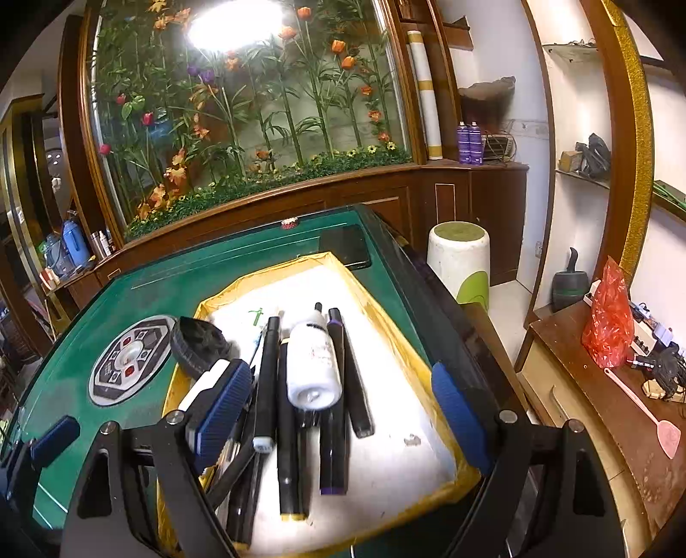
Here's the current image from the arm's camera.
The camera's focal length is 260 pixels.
What depth does the camera see pixel (x=352, y=268) at? Tell me briefly.
Answer:
The depth of pixel (x=352, y=268) is 14.7 inches.
Which sits closer to the camera, pixel (x=229, y=115) or pixel (x=406, y=309), in this frame? Tell me briefly.
Answer:
Of the two, pixel (x=229, y=115) and pixel (x=406, y=309), the one nearest the camera is pixel (x=406, y=309).
How far do you reckon pixel (x=229, y=115) is from pixel (x=352, y=268)? Tell me briefly.
Answer:
Measured point to point, pixel (x=229, y=115) and pixel (x=352, y=268) are 47.4 inches apart.
